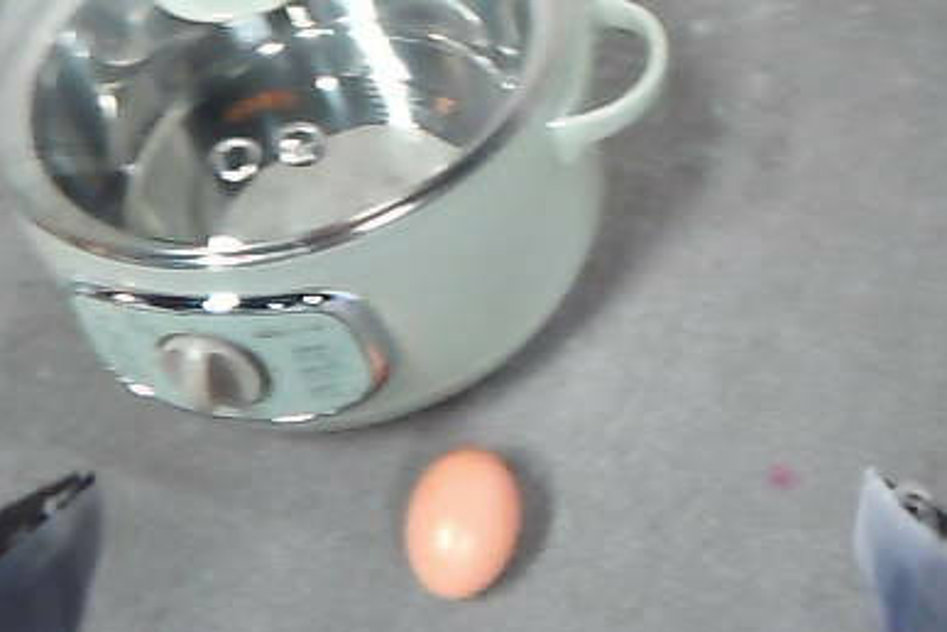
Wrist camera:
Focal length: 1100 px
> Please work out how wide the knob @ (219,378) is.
About 4cm.
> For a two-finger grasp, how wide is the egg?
About 4cm.
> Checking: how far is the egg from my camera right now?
About 41cm.
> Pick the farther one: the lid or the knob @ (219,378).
The lid.
